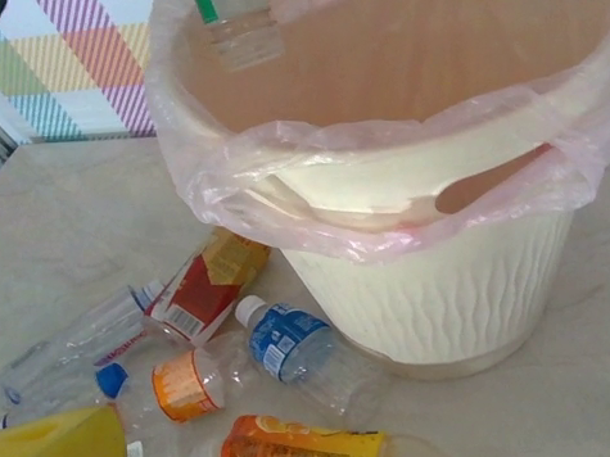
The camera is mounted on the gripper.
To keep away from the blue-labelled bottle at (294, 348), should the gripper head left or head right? Right.
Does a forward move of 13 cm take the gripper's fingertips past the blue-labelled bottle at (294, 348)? Nope.
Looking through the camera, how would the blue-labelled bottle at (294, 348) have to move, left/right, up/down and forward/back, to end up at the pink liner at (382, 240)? Right 6.8 cm, up 9.3 cm, back 19.1 cm.
